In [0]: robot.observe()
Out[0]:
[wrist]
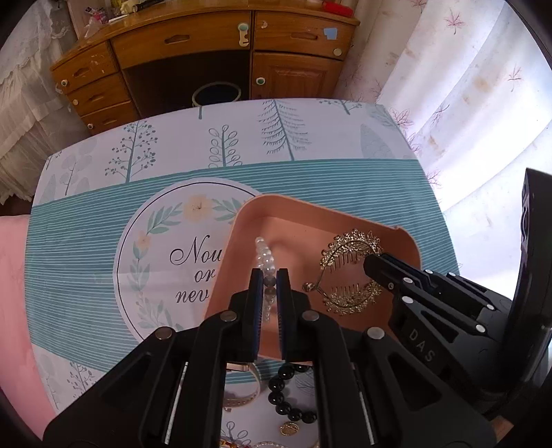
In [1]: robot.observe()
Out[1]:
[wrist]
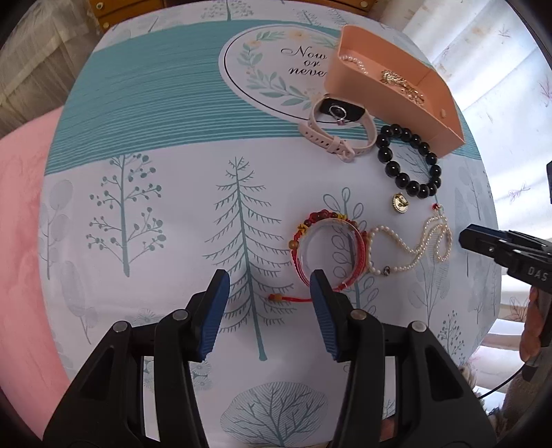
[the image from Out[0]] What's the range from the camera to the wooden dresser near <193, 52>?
0.580 m
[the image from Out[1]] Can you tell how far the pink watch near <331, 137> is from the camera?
0.182 m
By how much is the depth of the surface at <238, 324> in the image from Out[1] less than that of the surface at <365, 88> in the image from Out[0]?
0.481 m
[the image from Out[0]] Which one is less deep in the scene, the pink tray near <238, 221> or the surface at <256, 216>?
the pink tray near <238, 221>
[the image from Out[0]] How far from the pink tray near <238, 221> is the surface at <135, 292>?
0.150 m
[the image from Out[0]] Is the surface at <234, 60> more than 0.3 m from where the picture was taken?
yes
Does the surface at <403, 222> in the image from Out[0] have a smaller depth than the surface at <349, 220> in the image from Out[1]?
no
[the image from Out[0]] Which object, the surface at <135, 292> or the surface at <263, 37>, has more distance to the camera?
the surface at <263, 37>
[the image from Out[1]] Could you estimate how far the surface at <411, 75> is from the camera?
0.236 m
